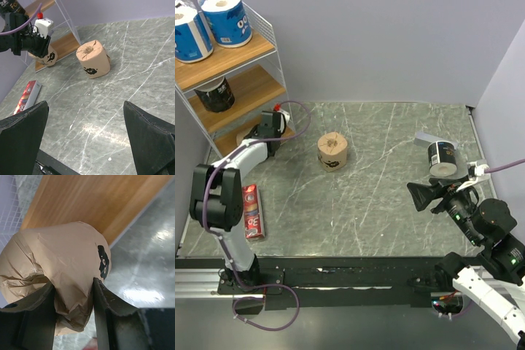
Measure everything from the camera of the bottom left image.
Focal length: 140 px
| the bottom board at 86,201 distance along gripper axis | 14.0 cm |
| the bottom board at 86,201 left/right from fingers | 1.0 cm to the right |
